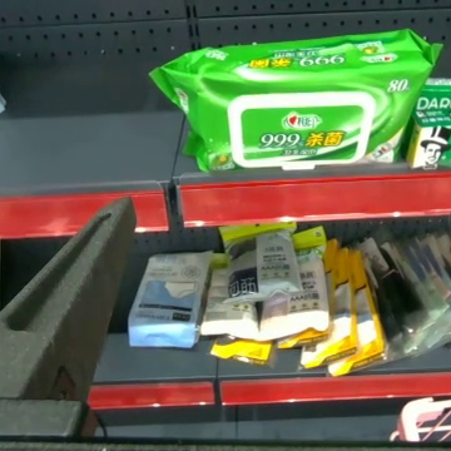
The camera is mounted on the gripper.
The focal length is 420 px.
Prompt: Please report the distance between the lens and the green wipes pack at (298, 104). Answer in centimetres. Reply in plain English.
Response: 31.4 centimeters or so.

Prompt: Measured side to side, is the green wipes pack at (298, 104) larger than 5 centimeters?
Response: Yes

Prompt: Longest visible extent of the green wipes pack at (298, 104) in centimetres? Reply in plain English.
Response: Roughly 18.4 centimeters.

